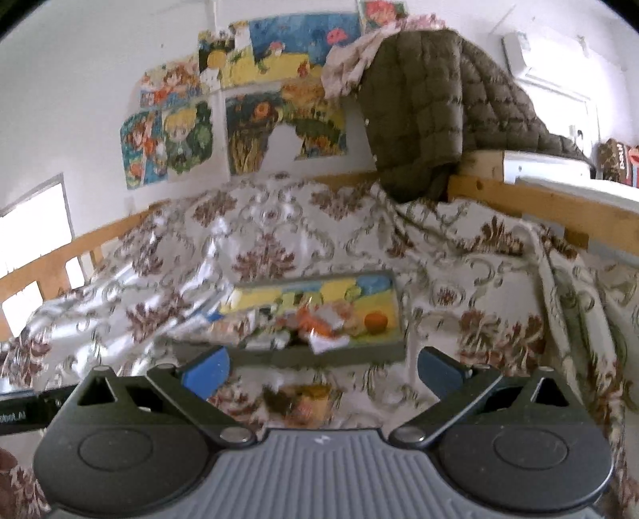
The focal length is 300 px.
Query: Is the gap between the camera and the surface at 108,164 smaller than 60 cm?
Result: no
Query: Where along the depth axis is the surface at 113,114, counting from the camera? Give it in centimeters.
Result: 104 cm from the camera.
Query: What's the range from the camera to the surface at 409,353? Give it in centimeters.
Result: It's 37 cm away.
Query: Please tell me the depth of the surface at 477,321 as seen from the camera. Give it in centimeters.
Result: Close to 37 cm.
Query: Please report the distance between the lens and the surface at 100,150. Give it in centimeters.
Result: Around 110 cm.
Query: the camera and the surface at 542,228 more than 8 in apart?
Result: yes
